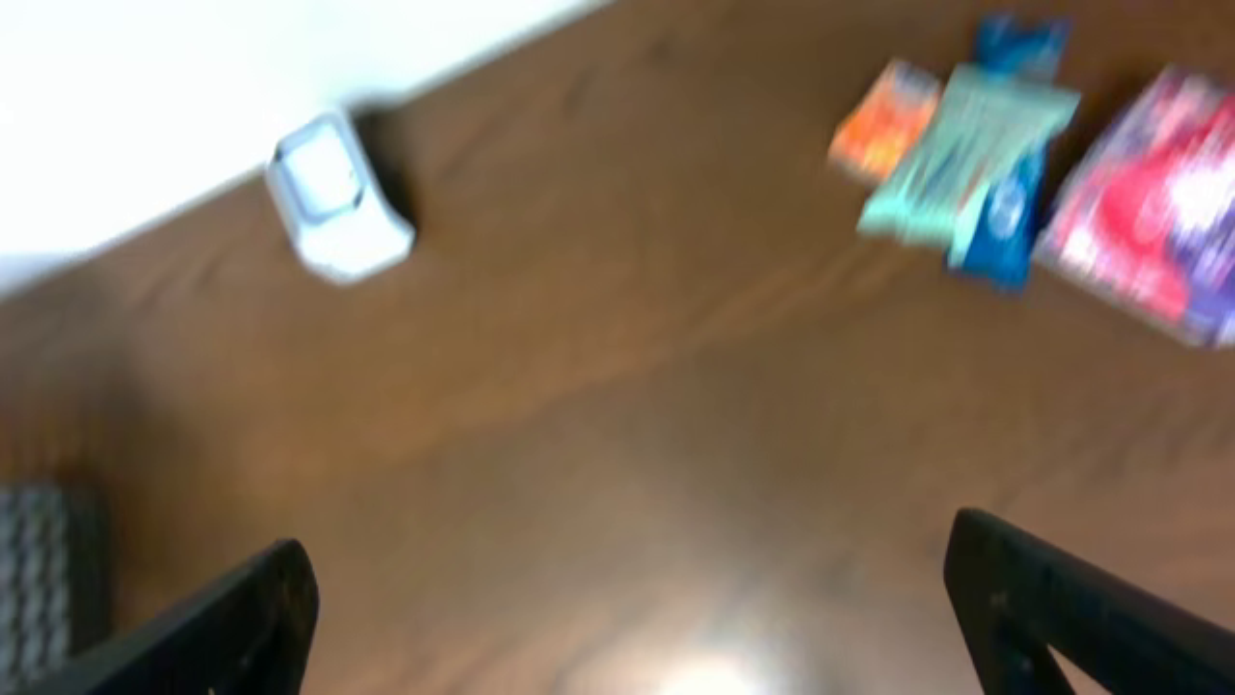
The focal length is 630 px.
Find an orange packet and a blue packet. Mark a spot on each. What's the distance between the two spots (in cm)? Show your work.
Orange packet: at (880, 128), depth: about 46.6 cm
Blue packet: at (1017, 51), depth: about 45.0 cm
Offset in the image plane: about 10.6 cm
Depth offset = 46.6 - 45.0 = 1.6 cm
Distance = sqrt(offset in the image plane^2 + depth offset^2) = sqrt(10.6^2 + 1.6^2) = 10.7 cm
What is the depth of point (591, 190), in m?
0.562
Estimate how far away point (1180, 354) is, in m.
0.415
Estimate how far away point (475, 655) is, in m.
0.525
